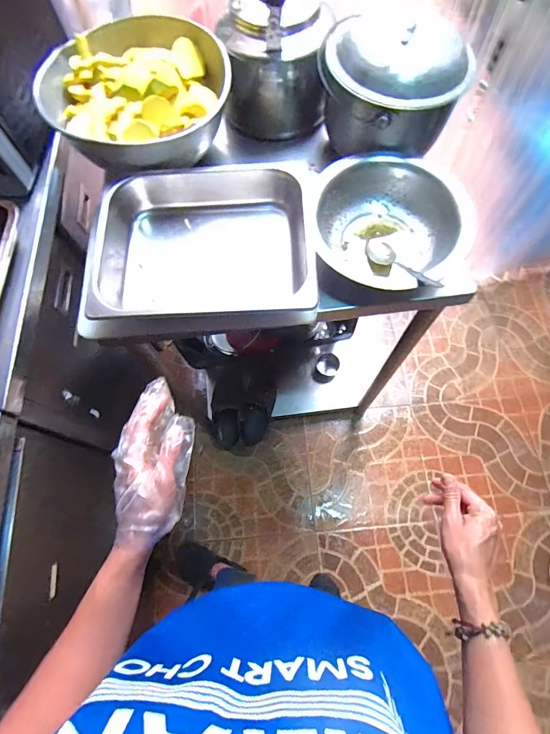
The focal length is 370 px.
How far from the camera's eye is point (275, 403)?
1256 millimetres

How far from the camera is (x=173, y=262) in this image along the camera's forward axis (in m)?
0.638

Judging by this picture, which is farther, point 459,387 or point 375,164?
point 459,387

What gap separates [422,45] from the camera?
53.4cm

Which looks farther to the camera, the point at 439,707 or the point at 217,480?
the point at 217,480

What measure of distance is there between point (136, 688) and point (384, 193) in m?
0.680

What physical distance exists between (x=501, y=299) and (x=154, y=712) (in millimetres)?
1609

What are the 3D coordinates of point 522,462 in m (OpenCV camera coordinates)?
(0.825, 0.321, 1.238)

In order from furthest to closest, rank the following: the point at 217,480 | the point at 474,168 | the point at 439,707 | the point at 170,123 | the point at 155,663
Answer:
1. the point at 217,480
2. the point at 474,168
3. the point at 170,123
4. the point at 439,707
5. the point at 155,663

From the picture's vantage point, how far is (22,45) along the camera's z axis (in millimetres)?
625

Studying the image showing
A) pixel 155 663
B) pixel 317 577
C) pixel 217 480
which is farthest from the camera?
pixel 217 480

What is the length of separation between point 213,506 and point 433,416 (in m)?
0.820

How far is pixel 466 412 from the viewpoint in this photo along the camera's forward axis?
1.307 meters

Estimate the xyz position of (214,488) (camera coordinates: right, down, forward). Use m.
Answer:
(-0.206, 0.416, 1.258)

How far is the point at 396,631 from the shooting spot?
1.185 ft

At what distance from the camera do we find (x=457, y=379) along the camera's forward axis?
4.471 ft

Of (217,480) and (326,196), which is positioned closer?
(326,196)

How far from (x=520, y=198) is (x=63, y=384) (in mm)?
1299

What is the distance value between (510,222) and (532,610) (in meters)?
1.167

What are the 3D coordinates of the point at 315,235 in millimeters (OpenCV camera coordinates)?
(59, -191, 547)

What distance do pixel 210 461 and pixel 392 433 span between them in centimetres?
64.8

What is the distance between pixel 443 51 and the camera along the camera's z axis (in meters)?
0.536

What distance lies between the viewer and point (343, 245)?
0.611m
